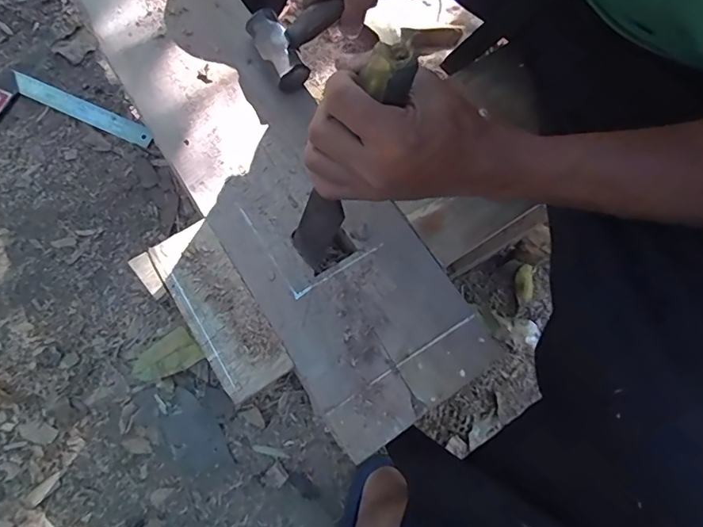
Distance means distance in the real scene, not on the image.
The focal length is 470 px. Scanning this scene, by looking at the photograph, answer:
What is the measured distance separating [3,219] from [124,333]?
0.280 meters

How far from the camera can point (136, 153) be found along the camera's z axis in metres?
0.761

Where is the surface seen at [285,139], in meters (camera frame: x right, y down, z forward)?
(-0.072, -0.135, 0.495)

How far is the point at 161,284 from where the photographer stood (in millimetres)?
443

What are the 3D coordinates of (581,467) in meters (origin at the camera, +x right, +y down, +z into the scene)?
(0.171, 0.152, 0.399)

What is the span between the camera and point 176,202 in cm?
75.4

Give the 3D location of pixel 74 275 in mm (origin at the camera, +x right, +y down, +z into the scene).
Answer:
(-446, 19, 712)

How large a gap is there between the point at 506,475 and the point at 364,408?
12.6 centimetres

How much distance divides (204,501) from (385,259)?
0.450m

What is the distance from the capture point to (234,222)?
0.467 metres

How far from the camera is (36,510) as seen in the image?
623 mm

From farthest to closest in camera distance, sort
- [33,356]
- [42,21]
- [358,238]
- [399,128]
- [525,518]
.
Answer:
[42,21] → [33,356] → [358,238] → [525,518] → [399,128]

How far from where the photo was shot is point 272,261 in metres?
0.463

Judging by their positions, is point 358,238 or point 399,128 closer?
point 399,128

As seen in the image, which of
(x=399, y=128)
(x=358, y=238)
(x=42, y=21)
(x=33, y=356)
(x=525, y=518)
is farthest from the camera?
(x=42, y=21)

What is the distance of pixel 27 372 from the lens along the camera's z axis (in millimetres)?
659

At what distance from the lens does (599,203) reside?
12.79 inches

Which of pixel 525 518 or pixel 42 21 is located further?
pixel 42 21

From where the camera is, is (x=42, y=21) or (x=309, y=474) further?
(x=42, y=21)

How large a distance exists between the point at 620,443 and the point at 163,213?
659 millimetres

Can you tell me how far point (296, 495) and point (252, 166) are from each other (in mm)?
468

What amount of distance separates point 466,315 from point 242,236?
0.760 feet

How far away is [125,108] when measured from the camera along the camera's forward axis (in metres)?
0.783
